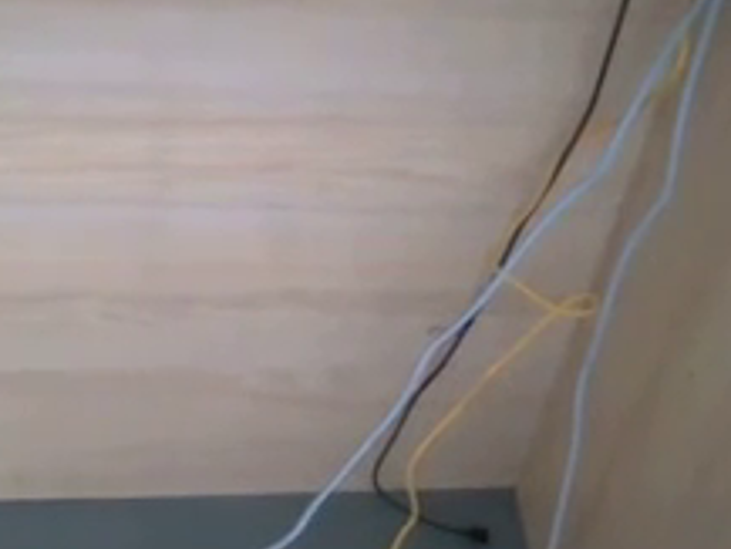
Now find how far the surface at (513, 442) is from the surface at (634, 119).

around 42.6 centimetres

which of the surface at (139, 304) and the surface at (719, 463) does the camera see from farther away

the surface at (139, 304)

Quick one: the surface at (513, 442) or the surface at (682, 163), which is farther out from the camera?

the surface at (513, 442)

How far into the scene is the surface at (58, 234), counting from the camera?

around 95.7 centimetres

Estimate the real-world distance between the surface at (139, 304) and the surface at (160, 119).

around 20.3 centimetres

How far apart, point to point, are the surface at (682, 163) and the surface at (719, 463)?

around 23.2 centimetres

